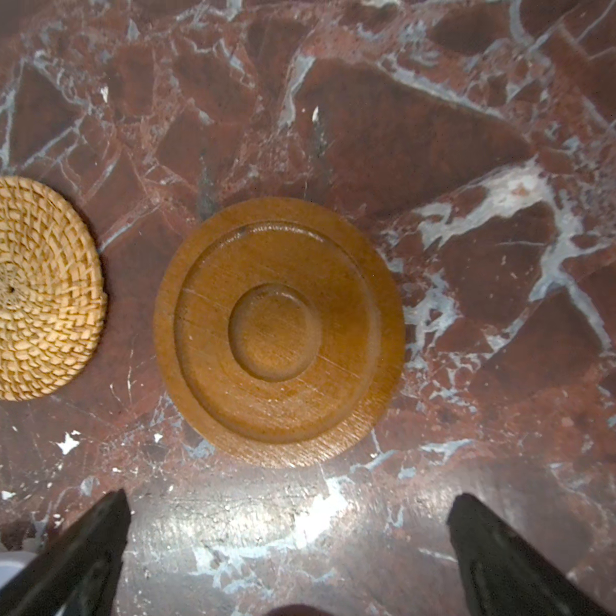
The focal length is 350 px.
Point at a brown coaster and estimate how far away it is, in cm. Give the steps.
Location: (278, 315)
Opposite edges: (198, 228), (361, 438)
Size in pixels = sqrt((361 - 198)^2 + (438 - 228)^2) = 266 px
Physical size ≈ 10.9 cm
Depth = focal length * physical size / size in pixels = 350 * 10.9 / 266 = 14.3 cm
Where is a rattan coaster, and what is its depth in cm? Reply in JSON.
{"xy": [15, 298], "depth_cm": 17.7}
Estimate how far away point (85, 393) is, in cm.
17.9
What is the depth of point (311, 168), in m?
0.152
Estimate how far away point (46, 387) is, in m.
0.176
